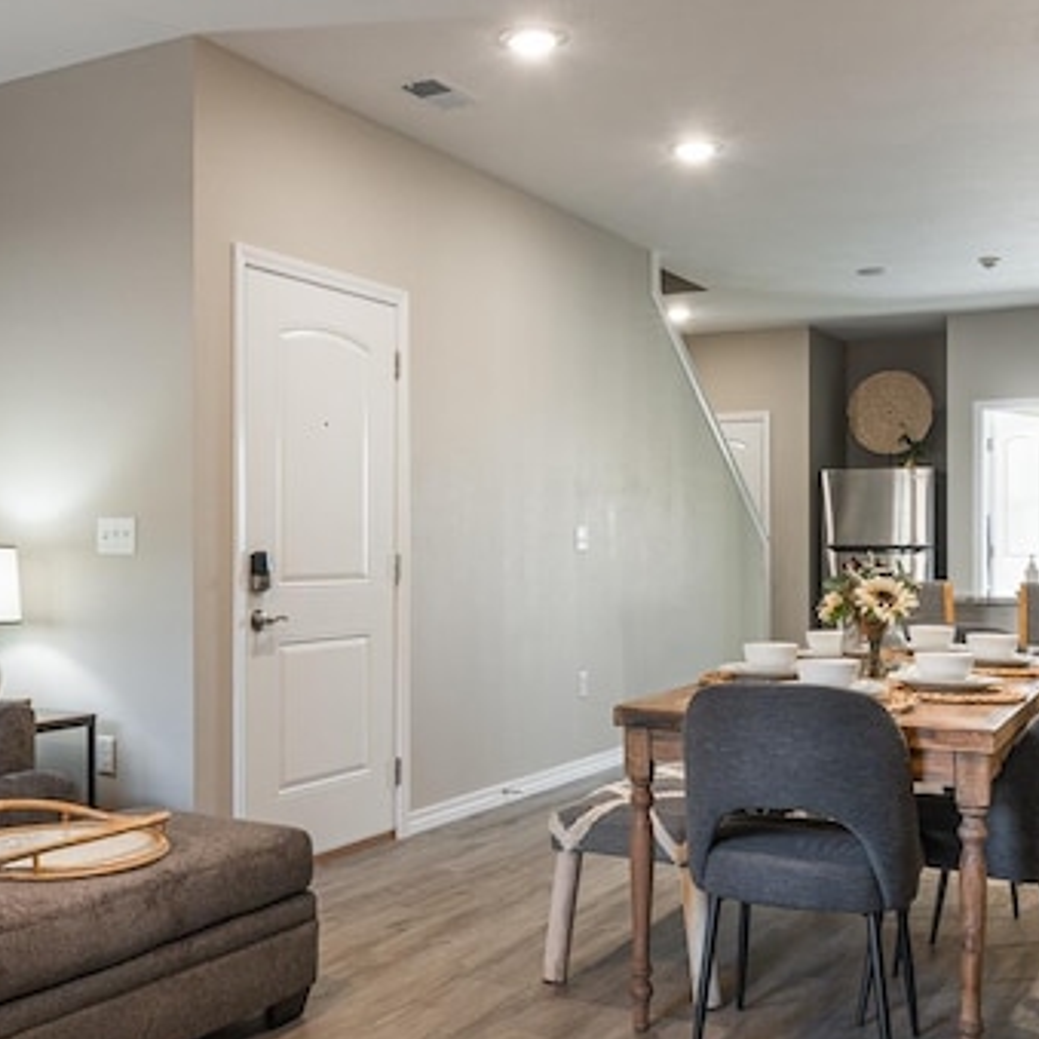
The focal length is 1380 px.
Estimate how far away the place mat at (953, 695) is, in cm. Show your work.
Endpoints: (894, 693), (1024, 697)
True span ≈ 30.8 cm
Apparent span = √((1024 − 894)² + (697 − 693)²) = 130 px
Depth = focal length × true span ÷ apparent span = 1380 × 30.8 ÷ 130 = 327.0 cm
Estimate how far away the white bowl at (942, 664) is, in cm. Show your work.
Endpoints: (910, 667), (973, 667)
True span ≈ 15.6 cm
Apparent span = 973 − 910 = 63 px
Depth = focal length × true span ÷ apparent span = 1380 × 15.6 ÷ 63 = 341.7 cm
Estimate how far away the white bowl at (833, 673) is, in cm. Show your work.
Endpoints: (796, 671), (860, 672)
True span ≈ 14.9 cm
Apparent span = √((860 − 796)² + (672 − 671)²) = 64 px
Depth = focal length × true span ÷ apparent span = 1380 × 14.9 ÷ 64 = 321.3 cm
